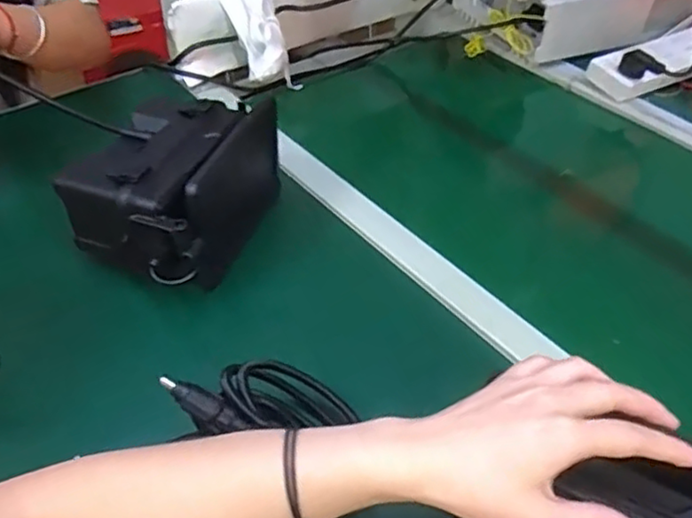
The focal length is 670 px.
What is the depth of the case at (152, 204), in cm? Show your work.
Opposite edges: (54, 188), (279, 188)
Physical size ≈ 21.5 cm
Size in pixels = 279 - 54 = 225 px
Distance from the camera = focal length * physical size / size in pixels = 670 * 21.5 / 225 = 64.0 cm
